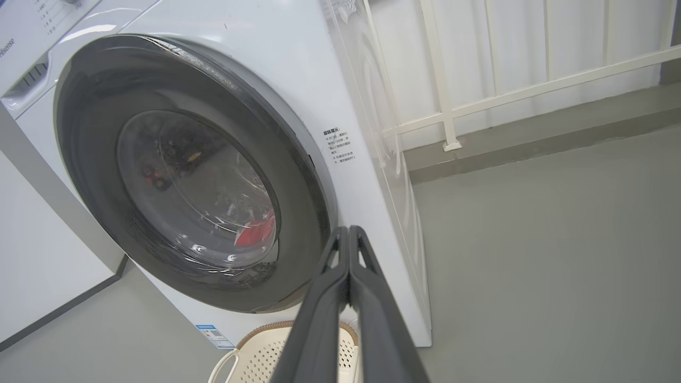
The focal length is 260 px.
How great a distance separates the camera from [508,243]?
74.5 cm

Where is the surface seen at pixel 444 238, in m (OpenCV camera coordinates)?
(0.351, 0.081, 0.862)

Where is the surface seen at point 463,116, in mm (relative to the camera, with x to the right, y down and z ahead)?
(571, -447, 1178)

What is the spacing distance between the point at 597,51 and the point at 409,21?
2.514 ft

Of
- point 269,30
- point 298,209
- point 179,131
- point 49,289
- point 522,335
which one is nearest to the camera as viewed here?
point 269,30

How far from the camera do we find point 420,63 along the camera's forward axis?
115.7cm

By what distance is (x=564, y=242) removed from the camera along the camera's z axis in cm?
67.3

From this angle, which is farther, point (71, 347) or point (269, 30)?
point (71, 347)

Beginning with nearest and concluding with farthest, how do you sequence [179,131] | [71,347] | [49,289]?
[179,131], [71,347], [49,289]

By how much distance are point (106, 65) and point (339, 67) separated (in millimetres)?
292

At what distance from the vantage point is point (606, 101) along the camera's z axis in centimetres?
107.6

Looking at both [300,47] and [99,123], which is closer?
[300,47]

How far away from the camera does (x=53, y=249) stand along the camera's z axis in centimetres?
140.3

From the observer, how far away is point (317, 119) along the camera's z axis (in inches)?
13.20

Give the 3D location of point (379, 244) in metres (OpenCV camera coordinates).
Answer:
(0.065, 0.050, 0.423)

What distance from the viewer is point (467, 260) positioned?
29.36 inches

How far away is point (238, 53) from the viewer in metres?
0.31

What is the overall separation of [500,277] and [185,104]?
2.507 ft

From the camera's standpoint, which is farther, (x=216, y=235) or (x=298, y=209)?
(x=216, y=235)

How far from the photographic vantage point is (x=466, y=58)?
1.13 metres

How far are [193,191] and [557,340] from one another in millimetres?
795

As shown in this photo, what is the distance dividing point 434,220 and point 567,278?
0.43 m

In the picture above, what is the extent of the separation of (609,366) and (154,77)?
2.743ft
